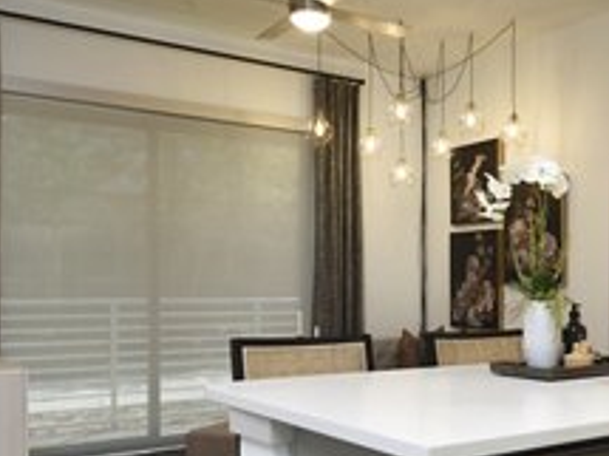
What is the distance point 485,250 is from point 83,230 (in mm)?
2868

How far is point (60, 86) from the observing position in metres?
6.04

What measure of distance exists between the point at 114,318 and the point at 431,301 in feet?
8.26

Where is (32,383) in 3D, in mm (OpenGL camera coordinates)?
(-1695, -1043, -5828)

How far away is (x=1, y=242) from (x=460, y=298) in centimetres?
323

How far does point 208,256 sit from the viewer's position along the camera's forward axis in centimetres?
645

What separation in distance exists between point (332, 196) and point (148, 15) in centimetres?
177

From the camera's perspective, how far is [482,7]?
18.2ft

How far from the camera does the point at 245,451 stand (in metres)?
1.99

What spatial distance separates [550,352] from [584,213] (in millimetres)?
3624

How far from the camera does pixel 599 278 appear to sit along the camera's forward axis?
17.7ft

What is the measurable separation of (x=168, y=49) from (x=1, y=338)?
2.28 meters

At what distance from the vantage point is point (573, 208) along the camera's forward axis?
18.5ft

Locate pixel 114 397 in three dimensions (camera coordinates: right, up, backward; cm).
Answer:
(-127, -121, -613)

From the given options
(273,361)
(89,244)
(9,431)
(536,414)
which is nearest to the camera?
(536,414)

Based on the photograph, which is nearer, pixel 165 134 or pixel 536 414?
pixel 536 414

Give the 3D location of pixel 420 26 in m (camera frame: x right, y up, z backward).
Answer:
(0.86, 1.43, -6.02)

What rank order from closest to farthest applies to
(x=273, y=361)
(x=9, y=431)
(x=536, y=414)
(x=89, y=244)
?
(x=536, y=414), (x=273, y=361), (x=9, y=431), (x=89, y=244)

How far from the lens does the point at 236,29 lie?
21.2 ft

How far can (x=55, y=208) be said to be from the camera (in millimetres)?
6043

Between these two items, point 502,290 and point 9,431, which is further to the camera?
point 502,290

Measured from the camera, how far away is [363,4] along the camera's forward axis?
5.70 meters
